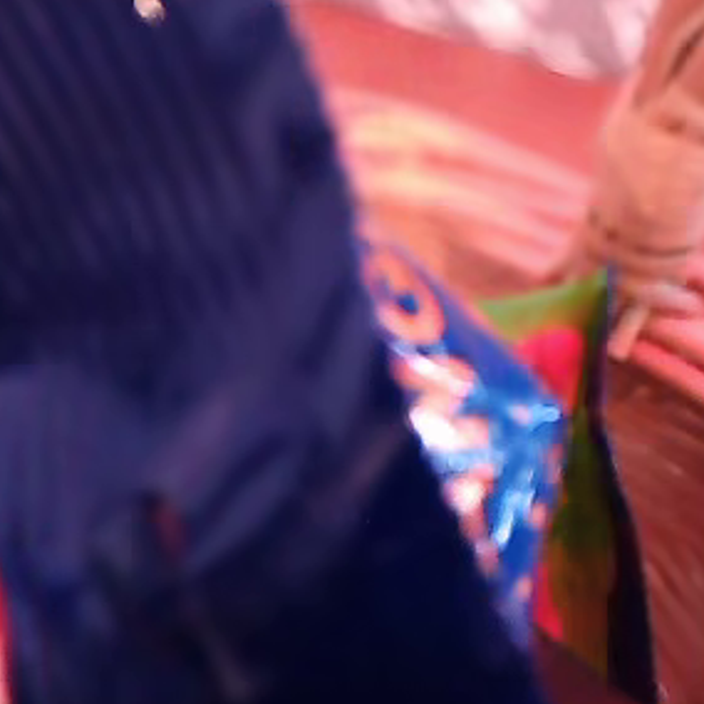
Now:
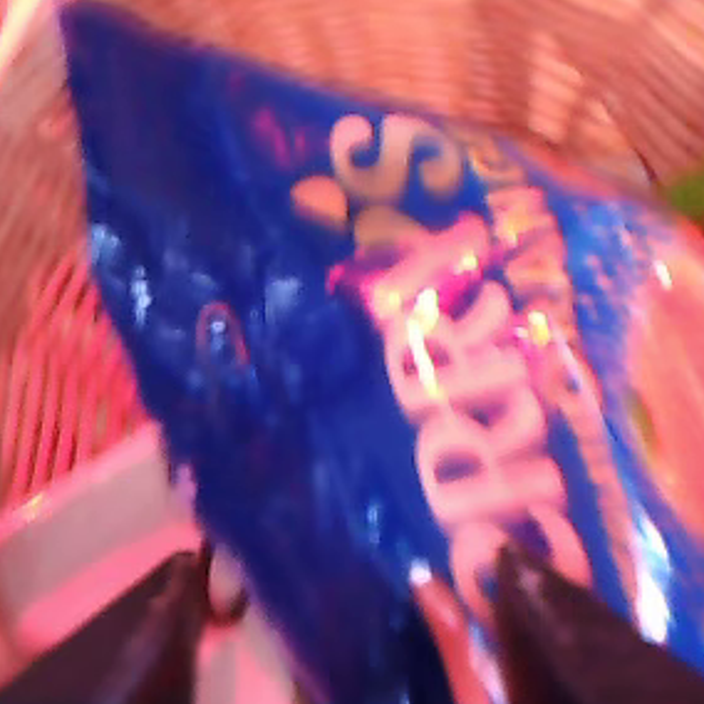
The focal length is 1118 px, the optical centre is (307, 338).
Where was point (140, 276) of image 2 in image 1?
moved
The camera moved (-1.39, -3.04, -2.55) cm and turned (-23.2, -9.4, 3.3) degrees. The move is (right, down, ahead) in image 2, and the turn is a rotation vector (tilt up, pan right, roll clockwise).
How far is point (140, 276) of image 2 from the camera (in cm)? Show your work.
Match in image 1: it moved, so can't triangulate
Estimated depth ≈ 13.3 cm
